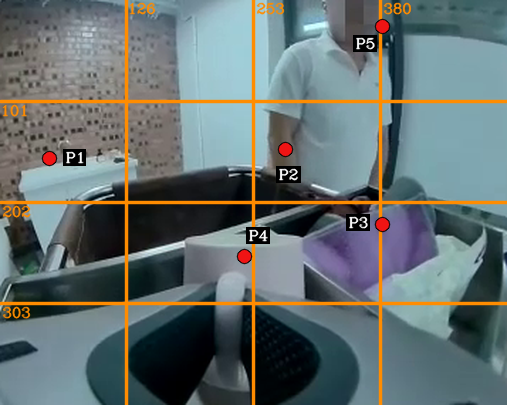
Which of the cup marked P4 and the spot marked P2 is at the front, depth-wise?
I'd say the cup marked P4.
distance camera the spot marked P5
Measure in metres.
It's roughly 1.23 m from the lens.
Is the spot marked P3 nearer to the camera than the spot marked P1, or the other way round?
The spot marked P3.
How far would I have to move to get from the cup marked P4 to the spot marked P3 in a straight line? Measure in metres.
My estimate is 0.14 m.
